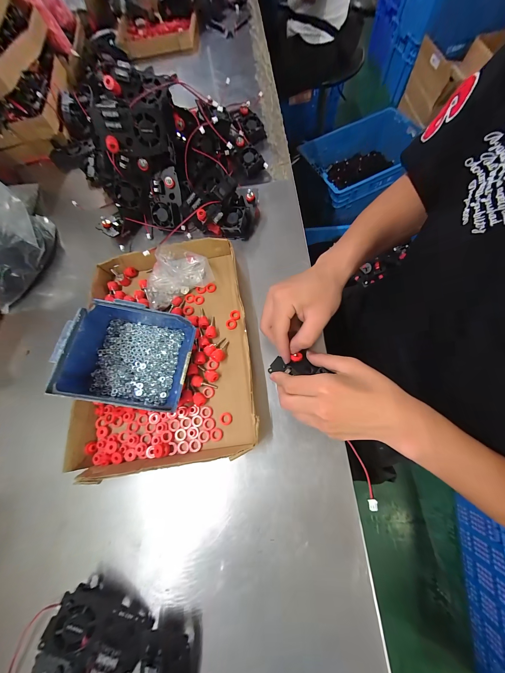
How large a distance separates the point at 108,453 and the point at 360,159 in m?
1.645

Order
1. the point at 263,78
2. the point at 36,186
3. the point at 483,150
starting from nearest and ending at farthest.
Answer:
the point at 483,150
the point at 36,186
the point at 263,78

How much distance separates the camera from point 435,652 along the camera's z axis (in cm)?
71.9

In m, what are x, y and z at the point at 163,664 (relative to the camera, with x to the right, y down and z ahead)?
(-0.084, 0.309, 0.211)

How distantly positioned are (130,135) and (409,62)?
181.4cm

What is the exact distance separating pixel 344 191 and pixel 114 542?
1326mm

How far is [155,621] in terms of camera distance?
9.22 inches

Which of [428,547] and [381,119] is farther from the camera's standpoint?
[381,119]

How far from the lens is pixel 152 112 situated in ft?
1.099

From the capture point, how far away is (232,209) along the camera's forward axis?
1.279 feet

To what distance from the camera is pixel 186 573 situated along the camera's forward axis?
9.89 inches

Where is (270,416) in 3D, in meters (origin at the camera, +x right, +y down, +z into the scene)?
(0.024, 0.108, 0.304)

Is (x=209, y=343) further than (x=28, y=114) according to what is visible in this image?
No

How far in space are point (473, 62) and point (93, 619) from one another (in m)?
2.184

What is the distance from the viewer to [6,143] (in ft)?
1.623

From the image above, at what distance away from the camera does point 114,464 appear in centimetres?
28.5

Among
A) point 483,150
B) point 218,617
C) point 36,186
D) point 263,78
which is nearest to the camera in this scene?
point 483,150

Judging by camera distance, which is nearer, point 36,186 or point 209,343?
point 209,343

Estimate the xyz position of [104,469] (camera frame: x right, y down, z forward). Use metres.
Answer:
(-0.184, 0.165, 0.278)

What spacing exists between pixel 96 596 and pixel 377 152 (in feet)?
5.952

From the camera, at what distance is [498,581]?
0.681 metres

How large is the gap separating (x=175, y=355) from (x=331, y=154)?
4.763 ft

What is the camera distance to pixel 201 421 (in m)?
0.298
